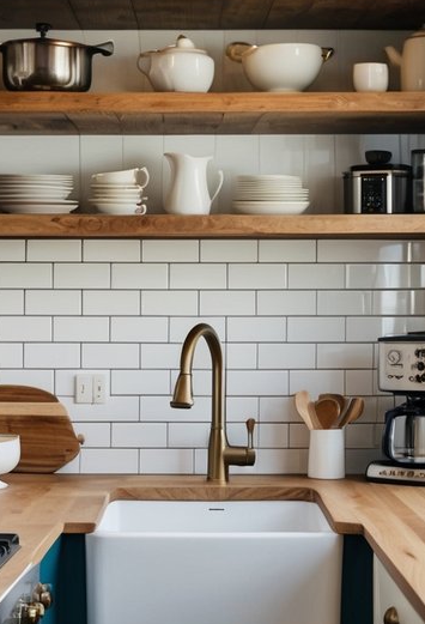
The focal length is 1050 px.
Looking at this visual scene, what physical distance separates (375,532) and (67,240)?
1300 millimetres

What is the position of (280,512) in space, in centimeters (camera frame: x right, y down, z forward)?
(19, 55, 293)

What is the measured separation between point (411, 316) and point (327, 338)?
26cm

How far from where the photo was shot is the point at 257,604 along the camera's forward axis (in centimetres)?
249

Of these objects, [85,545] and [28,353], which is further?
[28,353]

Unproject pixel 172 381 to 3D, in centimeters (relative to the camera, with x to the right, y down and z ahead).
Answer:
(-12, 20, 312)

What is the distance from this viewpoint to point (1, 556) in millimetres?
2036

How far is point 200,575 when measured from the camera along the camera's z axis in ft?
8.17

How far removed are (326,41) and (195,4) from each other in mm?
483

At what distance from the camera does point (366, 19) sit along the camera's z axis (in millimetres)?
3032

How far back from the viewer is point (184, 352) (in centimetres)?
286

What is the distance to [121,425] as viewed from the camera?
3.13 m

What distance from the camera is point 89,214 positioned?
2.86 m

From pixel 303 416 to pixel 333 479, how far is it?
0.65 feet

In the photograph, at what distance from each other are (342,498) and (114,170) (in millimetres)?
1143

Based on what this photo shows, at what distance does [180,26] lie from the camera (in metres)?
3.09

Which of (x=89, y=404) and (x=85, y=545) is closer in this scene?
(x=85, y=545)

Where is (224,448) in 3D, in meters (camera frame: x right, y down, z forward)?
(0.03, 0.38, 2.99)

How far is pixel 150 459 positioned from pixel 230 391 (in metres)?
0.31

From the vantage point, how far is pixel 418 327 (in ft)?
10.3

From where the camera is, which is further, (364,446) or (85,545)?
(364,446)
